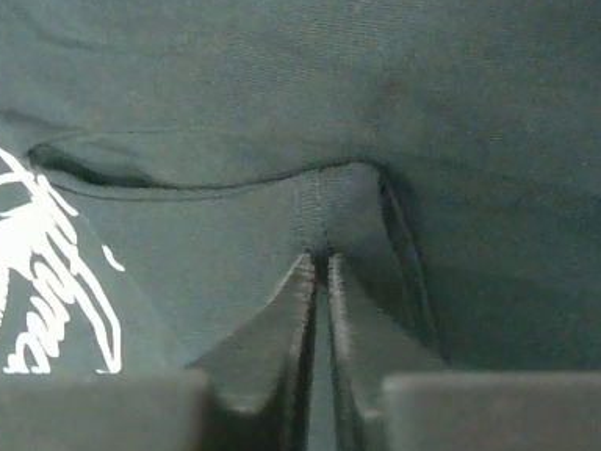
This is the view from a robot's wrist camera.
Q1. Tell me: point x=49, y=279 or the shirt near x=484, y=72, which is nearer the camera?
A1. The nearer one is the shirt near x=484, y=72.

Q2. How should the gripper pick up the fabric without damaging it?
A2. Pinch a raised fold or hem gently between the fingers and lift slowly so the cloth doesn't snag or stretch.

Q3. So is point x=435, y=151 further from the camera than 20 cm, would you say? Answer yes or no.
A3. No

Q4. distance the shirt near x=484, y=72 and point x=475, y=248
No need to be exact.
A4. About 4 cm.

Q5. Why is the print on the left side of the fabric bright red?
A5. The print on the left side is actually white, not red.

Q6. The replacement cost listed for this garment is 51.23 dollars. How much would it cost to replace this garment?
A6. It would cost 51.23 dollars to replace.

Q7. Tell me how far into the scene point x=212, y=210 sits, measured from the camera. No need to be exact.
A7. The camera is 16 cm from point x=212, y=210.

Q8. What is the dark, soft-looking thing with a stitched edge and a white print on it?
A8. It is a piece of dark fabric, probably a garment such as a T-shirt.

